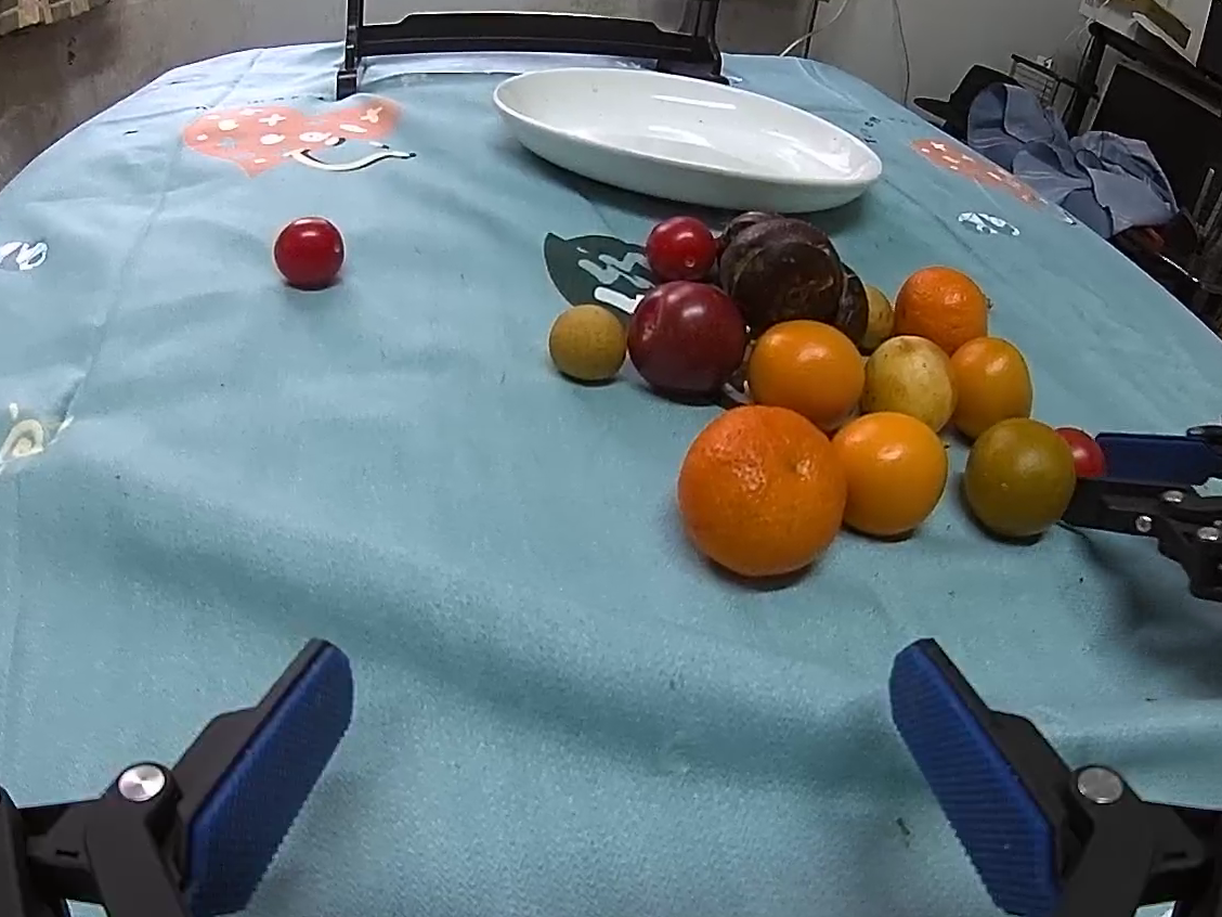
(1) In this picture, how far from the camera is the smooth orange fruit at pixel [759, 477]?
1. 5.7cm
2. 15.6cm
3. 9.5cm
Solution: 2. 15.6cm
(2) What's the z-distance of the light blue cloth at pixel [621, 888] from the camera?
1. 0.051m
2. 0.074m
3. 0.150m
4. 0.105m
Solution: 4. 0.105m
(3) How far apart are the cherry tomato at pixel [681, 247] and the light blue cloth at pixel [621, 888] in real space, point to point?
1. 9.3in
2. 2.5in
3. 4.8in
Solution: 1. 9.3in
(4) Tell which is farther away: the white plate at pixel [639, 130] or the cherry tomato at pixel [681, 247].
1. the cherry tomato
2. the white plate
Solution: 2. the white plate
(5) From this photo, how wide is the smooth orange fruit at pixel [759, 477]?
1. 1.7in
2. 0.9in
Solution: 1. 1.7in
